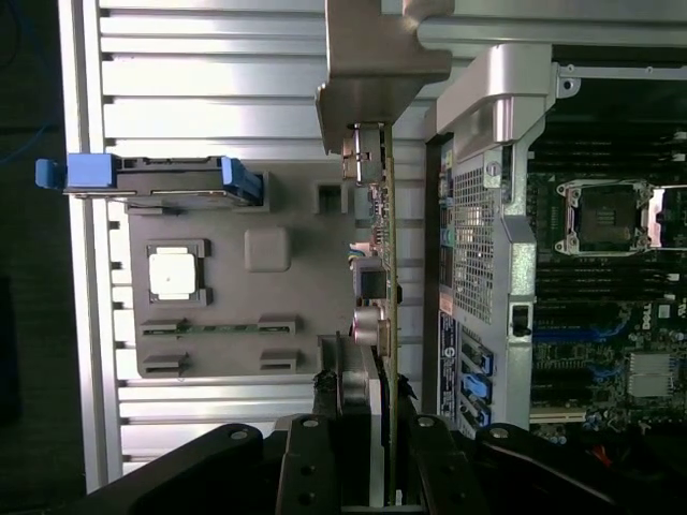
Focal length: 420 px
> How far away does the pale satin metal bracket located at column 375, row 75 sit from the point where this was shot?
Close to 0.092 m.
> In terms of depth, which comes first from the camera: the point at column 319, row 457 or the point at column 609, row 236?
The nearer one is the point at column 319, row 457.
> How far is the point at column 152, row 449 from me, looking through this camera?
Its depth is about 0.431 m.
> is the point at column 303, row 217 further away than 1 m from cam
Answer yes or no.
No.
> does the point at column 637, row 210 sit further than 1 m away from the lens
Answer yes or no.
No.
> Say the depth of the point at column 312, row 35.
Close to 0.405 m.
> If I drew a straight line from the point at column 152, row 449 to the point at column 637, row 210, how long would it be?
The distance is about 0.543 m.
